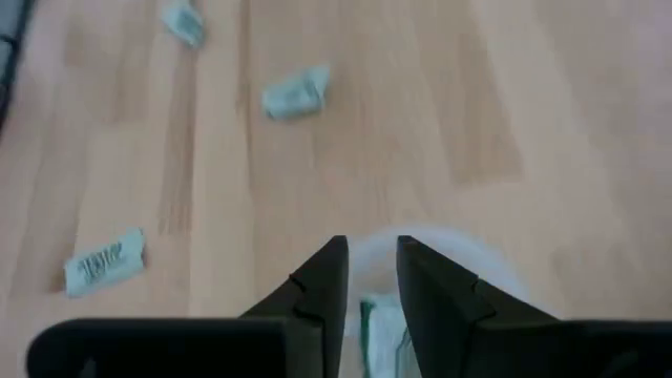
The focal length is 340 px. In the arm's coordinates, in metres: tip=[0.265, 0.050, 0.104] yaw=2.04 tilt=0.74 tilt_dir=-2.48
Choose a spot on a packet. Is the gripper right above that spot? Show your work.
Packet: pixel (383, 326)
Spot straight below the gripper: (386, 282)
Gap right in the image ≈ -0.003 m
Gap up in the image ≈ -0.025 m
Image right, in the arm's axes = (cos(yaw), sin(yaw)) = (cos(2.04), sin(2.04)) = (-0.452, 0.892)
Image up, in the arm's axes = (-sin(yaw), cos(yaw)) = (-0.892, -0.452)
Move = gap right × image right + gap up × image up = -0.003 × (-0.452, 0.892) + (-0.025) × (-0.892, -0.452) = (0.024, 0.009) m
Goal = tip + move = (0.265, 0.050) + (0.024, 0.009) = (0.289, 0.059) m
Length of the move = √(0.024² + 0.009²) = 0.026 m
Lined up (within 0.02 m)? 0.026 ≥ 0.02, so no
